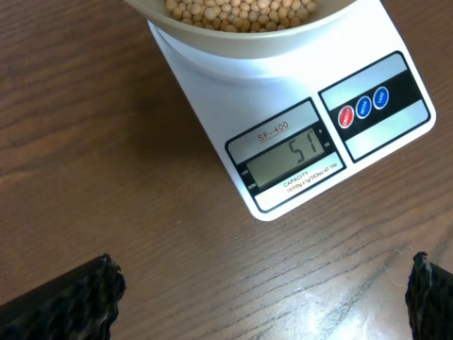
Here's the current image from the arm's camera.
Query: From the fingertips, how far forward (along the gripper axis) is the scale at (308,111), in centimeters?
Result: The scale at (308,111) is 13.9 cm ahead.
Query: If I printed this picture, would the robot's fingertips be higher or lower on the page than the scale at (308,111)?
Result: The robot's fingertips are lower in the picture.
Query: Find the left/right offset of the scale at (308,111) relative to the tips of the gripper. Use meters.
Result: Around 0.029 m to the right.
